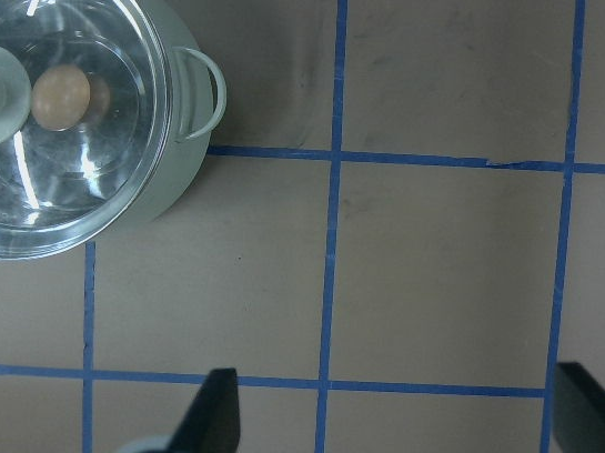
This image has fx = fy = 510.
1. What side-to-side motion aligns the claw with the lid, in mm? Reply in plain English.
I'd say 247 mm to the left.
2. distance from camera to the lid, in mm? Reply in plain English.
It's roughly 443 mm from the lens.
